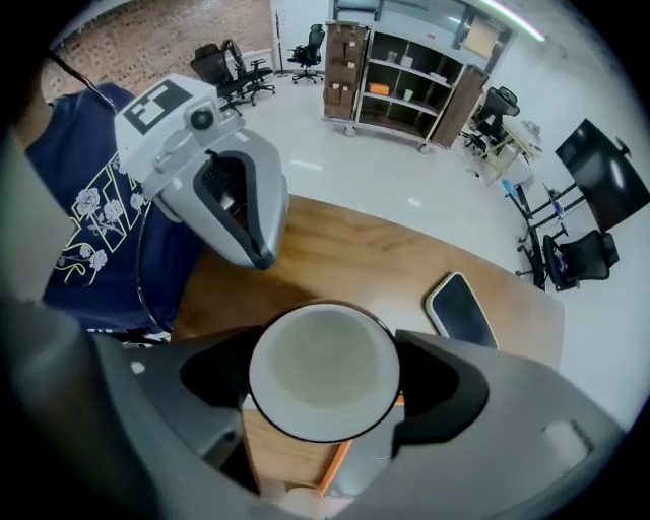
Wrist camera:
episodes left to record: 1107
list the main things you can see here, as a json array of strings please ["cup", "phone", "wooden table", "handheld gripper", "person in a navy shirt", "office chairs", "shelf unit on wheels", "black screen on a stand", "brick wall"]
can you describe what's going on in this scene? a gripper is holding a round cup over a wooden table, with a phone lying nearby. a person in a navy shirt with a floral print is at the left, next to another grey and white gripper device. behind them is a bright room with office chairs, a wheeled shelf unit and a big black screen on a stand.
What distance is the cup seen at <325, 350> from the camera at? About 8.9 cm
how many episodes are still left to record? 1107 episodes
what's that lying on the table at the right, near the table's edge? a phone
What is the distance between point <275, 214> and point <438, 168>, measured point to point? About 201.6 cm
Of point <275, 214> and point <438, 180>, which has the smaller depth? Point <275, 214>
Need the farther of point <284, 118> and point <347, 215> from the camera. Point <284, 118>
